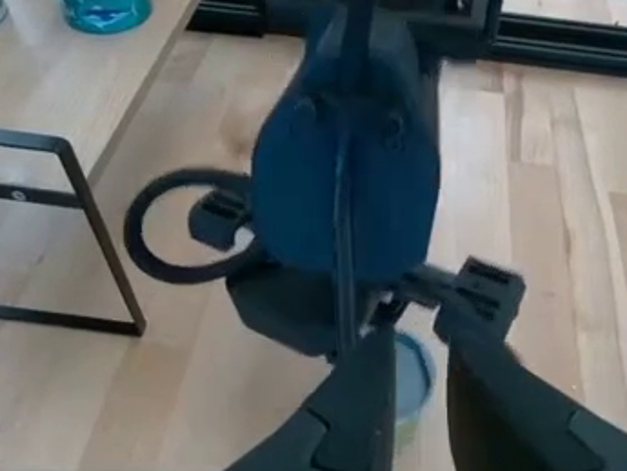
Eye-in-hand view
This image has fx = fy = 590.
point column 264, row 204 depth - 19 cm
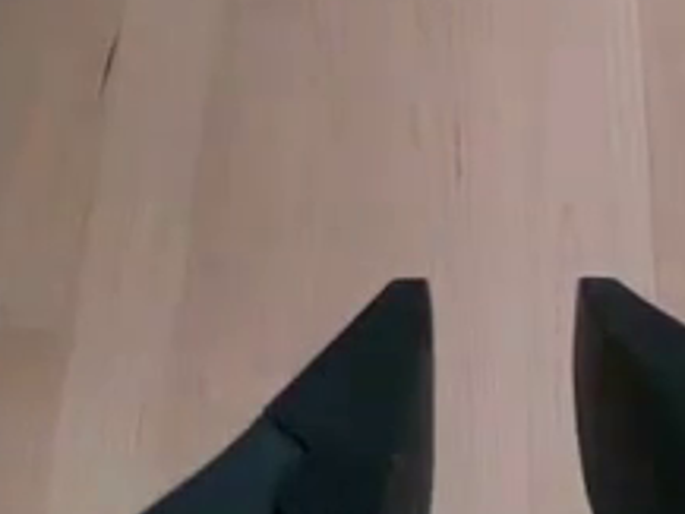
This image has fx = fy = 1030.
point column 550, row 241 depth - 39 cm
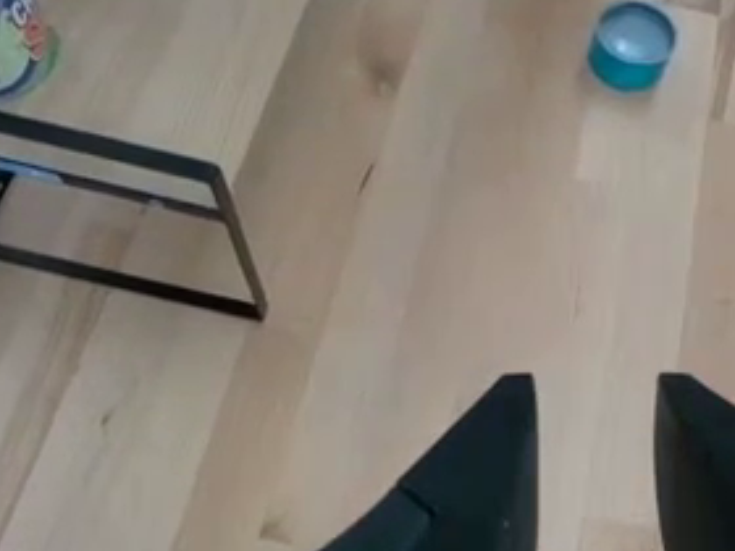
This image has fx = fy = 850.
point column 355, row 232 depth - 60 cm
